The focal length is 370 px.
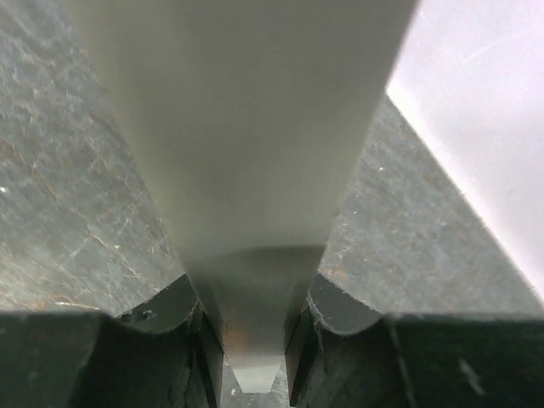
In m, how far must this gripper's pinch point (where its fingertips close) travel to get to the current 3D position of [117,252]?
0.224

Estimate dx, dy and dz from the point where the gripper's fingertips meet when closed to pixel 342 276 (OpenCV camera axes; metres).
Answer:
(0.089, 0.068, 0.284)

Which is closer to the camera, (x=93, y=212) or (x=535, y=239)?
(x=93, y=212)

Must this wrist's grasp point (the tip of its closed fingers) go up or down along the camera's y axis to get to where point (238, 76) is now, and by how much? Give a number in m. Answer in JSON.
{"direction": "up", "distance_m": 0.032}

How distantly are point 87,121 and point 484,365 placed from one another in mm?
396

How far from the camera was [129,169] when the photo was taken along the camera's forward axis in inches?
14.23

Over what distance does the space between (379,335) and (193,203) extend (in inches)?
1.30

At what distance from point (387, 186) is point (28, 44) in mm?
463

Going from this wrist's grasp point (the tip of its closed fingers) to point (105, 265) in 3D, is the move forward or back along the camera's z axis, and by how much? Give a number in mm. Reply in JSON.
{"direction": "forward", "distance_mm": 169}

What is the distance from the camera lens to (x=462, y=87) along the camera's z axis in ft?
1.840

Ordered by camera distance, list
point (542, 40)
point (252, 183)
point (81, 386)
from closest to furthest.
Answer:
1. point (81, 386)
2. point (252, 183)
3. point (542, 40)

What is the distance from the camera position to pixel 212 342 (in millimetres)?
94

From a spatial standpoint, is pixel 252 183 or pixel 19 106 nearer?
pixel 252 183

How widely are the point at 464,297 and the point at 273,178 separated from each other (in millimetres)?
550

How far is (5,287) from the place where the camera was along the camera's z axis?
0.915 feet

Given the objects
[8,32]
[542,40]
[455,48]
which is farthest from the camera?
[455,48]

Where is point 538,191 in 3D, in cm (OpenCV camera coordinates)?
(39.5, -1.8, 55.6)

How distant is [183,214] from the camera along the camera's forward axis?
60 mm

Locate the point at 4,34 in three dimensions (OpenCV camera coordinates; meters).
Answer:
(-0.265, -0.168, 0.351)

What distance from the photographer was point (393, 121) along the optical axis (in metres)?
0.593

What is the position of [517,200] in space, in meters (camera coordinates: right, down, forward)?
(0.380, -0.006, 0.581)

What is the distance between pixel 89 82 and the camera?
0.374 metres

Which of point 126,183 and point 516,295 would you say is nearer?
point 126,183

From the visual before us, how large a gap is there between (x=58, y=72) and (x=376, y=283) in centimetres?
42.5

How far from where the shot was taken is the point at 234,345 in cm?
11.8

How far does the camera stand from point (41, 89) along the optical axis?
349 mm
